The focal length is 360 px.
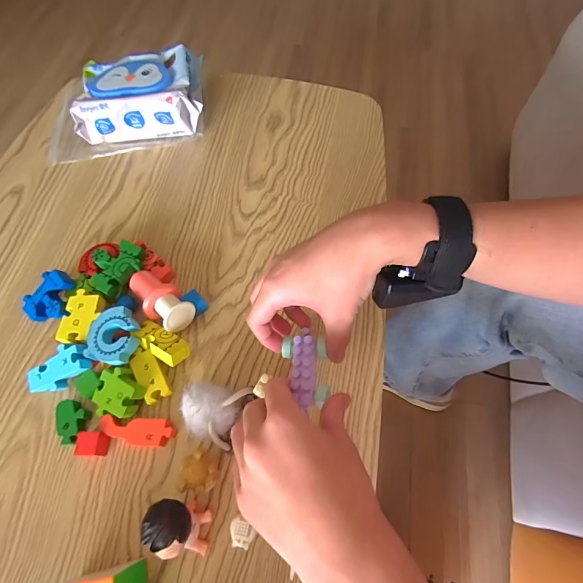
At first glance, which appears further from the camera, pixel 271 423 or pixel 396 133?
pixel 396 133

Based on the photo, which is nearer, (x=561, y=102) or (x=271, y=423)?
(x=271, y=423)

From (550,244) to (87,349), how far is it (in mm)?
400

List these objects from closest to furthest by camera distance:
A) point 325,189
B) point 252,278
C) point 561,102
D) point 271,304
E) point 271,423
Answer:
point 271,423
point 271,304
point 252,278
point 325,189
point 561,102

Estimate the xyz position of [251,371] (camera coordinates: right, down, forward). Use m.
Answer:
(-0.041, 0.082, 0.373)

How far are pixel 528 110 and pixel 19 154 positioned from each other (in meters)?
0.97

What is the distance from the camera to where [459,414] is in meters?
0.75

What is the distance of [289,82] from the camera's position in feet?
1.86

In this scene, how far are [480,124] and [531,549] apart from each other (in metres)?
1.26

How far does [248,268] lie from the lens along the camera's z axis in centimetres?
42.5

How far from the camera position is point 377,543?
0.19 meters

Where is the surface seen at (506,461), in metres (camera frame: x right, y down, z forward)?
(0.422, 0.334, 0.712)

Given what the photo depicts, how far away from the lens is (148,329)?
377mm

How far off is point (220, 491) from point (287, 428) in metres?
0.15

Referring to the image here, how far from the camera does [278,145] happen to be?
1.670ft

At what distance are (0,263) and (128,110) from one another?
249 millimetres

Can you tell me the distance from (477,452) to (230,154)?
0.72 metres

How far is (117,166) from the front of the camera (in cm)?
50.8

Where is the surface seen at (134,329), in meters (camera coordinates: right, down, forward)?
(-0.157, 0.038, 0.363)

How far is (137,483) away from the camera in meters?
0.33

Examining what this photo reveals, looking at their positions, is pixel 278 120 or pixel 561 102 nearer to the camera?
pixel 278 120

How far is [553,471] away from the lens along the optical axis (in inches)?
20.38

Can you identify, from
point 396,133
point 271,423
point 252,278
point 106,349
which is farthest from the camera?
point 396,133
